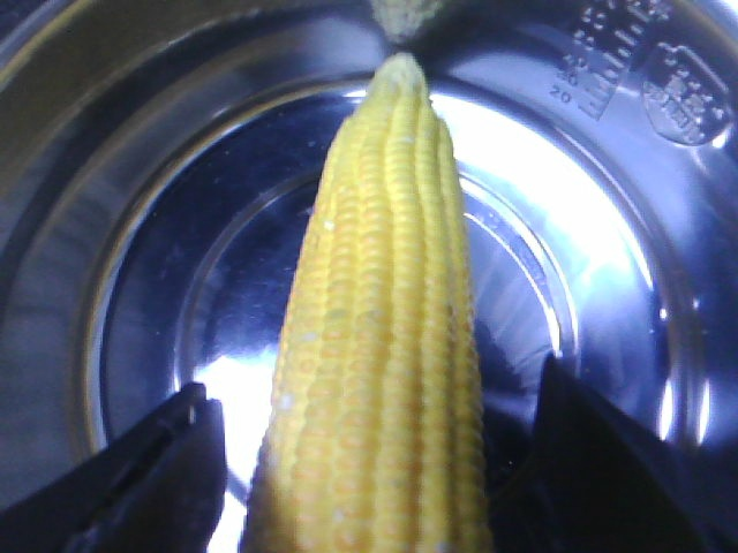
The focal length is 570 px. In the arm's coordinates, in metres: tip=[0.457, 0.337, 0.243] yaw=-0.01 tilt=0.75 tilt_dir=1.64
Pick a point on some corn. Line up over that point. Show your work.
Corn: pixel (382, 379)
Where the gripper would land: (380, 418)
Gap right in the picture ≈ 0.002 m
Gap up in the picture ≈ 0.004 m
Picture right, in the arm's axes = (cos(yaw), sin(yaw)) = (cos(-0.01), sin(-0.01)) = (1.000, -0.010)
Picture up, in the arm's axes = (-sin(yaw), cos(yaw)) = (0.010, 1.000)
Move = gap right × picture right + gap up × picture up = 0.002 × (1.000, -0.010) + 0.004 × (0.010, 1.000) = (0.002, 0.004) m
New position = tip + move = (0.457, 0.337) + (0.002, 0.004) = (0.459, 0.341) m
Distance to move = √(0.002² + 0.004²) = 0.004 m
Lined up before moving (within 0.02 m)? 0.004 < 0.02, so yes
